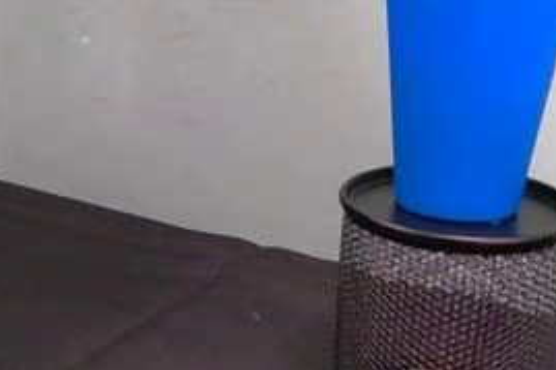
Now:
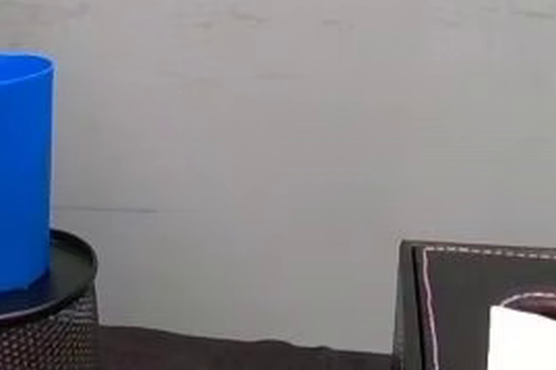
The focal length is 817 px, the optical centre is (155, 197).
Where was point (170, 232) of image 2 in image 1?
hidden
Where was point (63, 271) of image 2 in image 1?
[533, 219]
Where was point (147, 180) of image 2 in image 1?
hidden
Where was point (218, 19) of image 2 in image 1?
out of view
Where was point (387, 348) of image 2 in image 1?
out of view
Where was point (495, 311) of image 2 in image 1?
out of view
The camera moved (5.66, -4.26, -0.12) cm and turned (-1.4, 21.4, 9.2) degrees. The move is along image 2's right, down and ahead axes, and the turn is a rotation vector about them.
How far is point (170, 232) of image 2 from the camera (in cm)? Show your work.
Same point in image 1: hidden, so can't triangulate
Depth by eye ≈ 77.2 cm
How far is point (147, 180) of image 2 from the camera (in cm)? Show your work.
Same point in image 1: hidden, so can't triangulate
Depth by eye ≈ 75.9 cm
